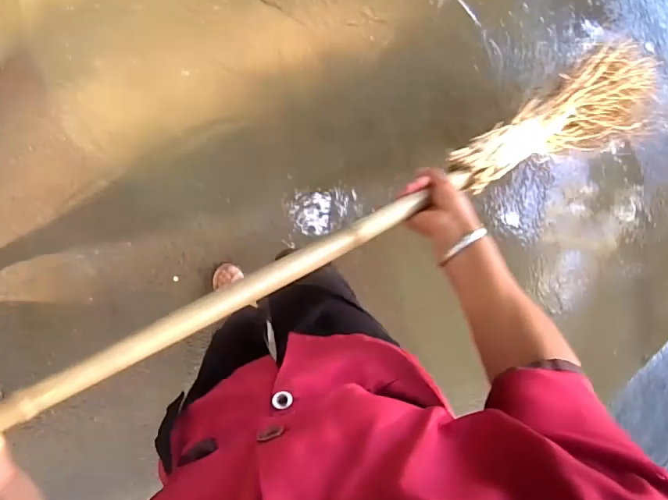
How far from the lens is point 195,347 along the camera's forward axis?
129.6 centimetres

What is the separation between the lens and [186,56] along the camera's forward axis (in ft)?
3.942

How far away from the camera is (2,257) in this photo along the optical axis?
1.146 metres

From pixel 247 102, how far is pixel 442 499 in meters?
1.198

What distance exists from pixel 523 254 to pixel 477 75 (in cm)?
59.4

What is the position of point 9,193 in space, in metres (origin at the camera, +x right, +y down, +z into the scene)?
(-0.899, -0.171, 1.123)

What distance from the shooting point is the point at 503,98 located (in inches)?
57.91

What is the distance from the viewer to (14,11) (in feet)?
3.572

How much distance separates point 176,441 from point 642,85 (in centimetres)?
136.0

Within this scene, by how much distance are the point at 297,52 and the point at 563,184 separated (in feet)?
3.223

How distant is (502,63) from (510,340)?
4.248 ft

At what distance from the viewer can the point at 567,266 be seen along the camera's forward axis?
60.74 inches

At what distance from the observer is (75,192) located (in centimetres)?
116.6

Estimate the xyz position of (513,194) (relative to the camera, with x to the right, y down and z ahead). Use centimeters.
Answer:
(59.3, -18.1, 149.8)

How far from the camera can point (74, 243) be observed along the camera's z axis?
1185 mm

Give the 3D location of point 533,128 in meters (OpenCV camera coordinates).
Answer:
(0.366, -0.217, 0.800)

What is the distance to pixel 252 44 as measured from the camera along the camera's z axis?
1.248 metres
